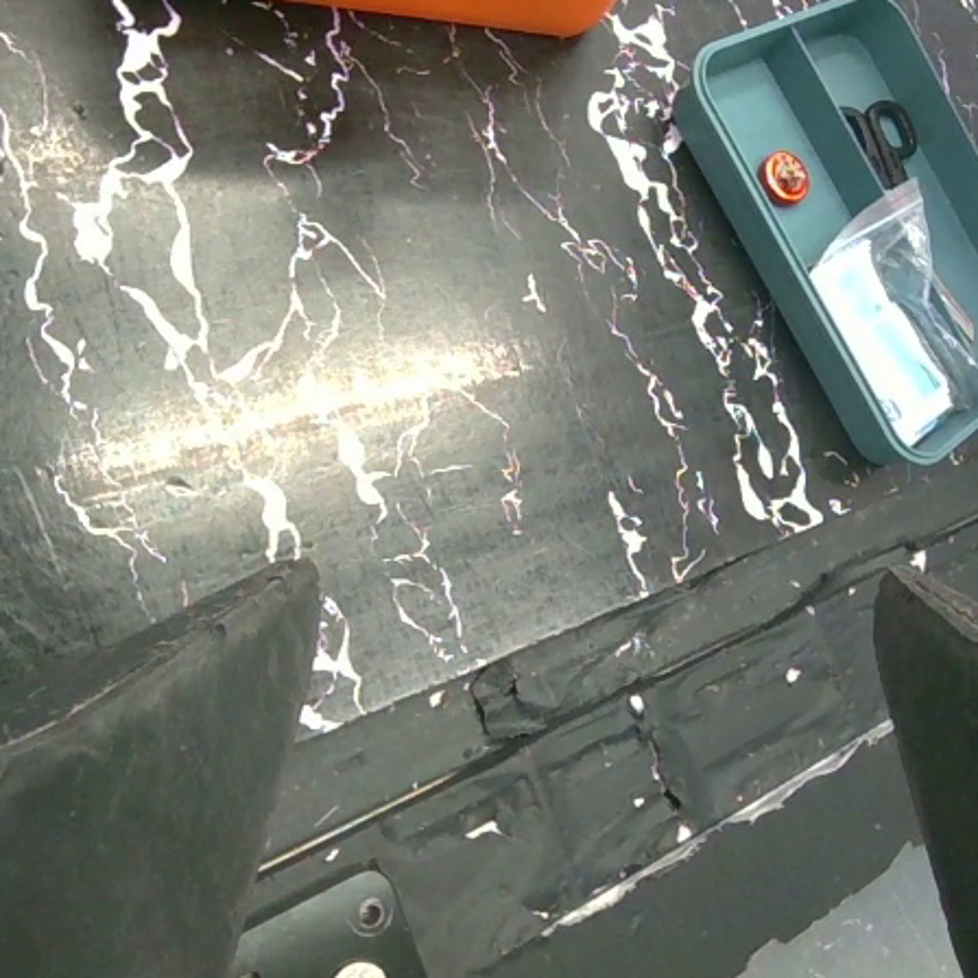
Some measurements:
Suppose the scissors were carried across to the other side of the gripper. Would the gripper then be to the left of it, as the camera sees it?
No
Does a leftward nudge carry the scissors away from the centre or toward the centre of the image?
Toward the centre
